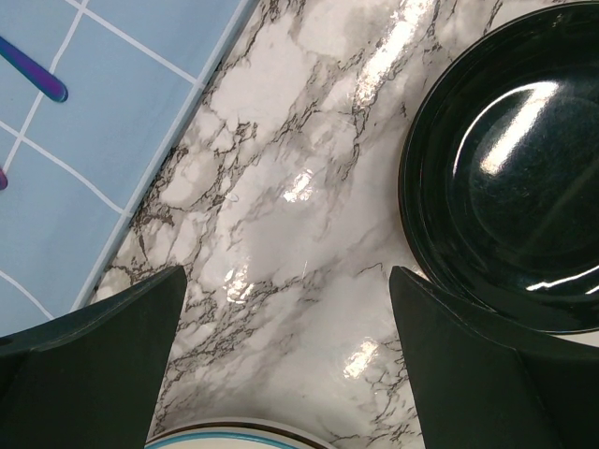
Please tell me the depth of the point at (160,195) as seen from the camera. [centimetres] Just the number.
21.2
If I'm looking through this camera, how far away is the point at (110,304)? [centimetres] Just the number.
10.2
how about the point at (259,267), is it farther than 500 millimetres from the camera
No
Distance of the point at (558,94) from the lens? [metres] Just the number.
0.177
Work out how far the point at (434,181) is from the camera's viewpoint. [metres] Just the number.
0.182
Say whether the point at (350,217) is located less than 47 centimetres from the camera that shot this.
Yes
